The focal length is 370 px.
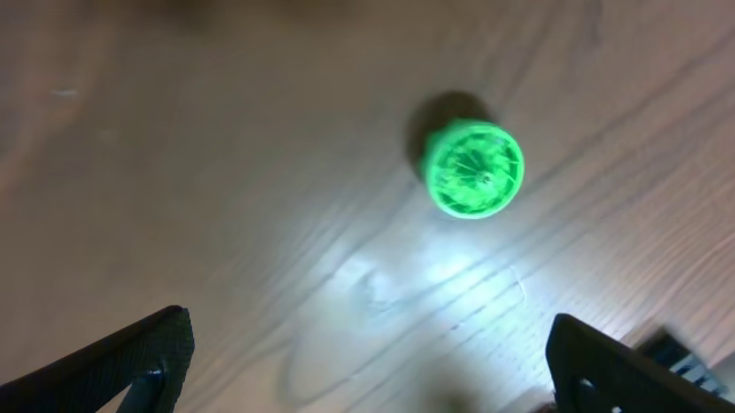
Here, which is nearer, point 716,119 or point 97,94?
point 97,94

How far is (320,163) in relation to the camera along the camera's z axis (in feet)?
0.683

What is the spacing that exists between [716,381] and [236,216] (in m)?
0.374

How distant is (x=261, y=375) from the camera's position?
258 mm

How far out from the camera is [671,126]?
0.215 m

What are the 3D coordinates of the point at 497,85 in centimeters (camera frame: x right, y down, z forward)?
(7.2, -6.4, 20.0)

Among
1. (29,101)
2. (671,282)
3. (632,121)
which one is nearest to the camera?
(29,101)

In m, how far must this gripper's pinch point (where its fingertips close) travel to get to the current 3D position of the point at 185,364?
0.046

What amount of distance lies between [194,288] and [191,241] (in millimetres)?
33

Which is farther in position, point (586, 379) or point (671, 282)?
point (671, 282)

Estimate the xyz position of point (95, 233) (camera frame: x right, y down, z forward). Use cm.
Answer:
(-15.4, 1.6, 21.3)

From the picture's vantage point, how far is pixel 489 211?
0.199 meters

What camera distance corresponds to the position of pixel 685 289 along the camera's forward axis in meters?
0.259

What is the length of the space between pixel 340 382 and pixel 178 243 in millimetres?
147

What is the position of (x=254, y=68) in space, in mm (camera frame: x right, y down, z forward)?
(-56, -69, 188)

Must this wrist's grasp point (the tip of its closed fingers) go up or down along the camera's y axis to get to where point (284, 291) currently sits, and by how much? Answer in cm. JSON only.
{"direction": "down", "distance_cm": 2.0}

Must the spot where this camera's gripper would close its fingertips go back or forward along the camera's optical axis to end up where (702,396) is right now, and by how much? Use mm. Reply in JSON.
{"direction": "back", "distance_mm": 35}

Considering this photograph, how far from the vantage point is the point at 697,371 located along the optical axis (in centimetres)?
26.9

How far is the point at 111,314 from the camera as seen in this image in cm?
23.3

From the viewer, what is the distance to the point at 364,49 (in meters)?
0.189

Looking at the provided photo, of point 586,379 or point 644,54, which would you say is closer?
point 586,379

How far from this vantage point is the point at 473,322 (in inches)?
10.04

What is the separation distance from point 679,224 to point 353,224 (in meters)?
0.211

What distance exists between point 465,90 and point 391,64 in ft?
0.140

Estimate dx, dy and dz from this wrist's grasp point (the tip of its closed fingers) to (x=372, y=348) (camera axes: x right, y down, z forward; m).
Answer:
(0.006, 0.064, 0.162)

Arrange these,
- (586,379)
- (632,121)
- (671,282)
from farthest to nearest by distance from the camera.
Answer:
(671,282) > (632,121) > (586,379)

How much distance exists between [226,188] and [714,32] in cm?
27.7
